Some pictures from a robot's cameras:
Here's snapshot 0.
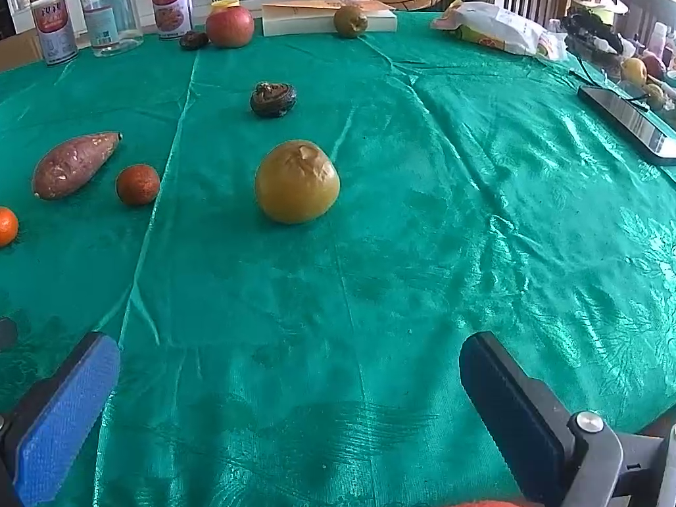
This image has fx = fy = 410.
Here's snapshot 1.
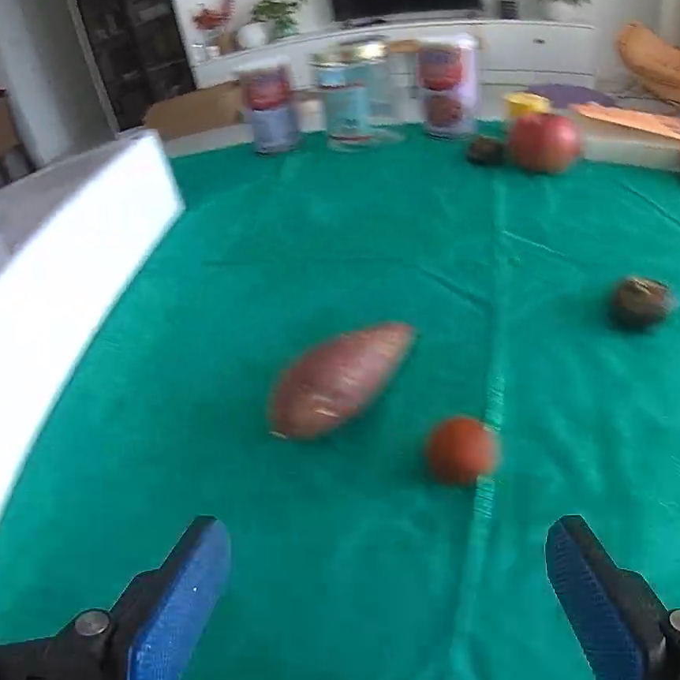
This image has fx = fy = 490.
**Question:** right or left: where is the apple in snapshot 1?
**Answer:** Right.

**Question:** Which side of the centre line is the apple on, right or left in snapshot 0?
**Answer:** Left.

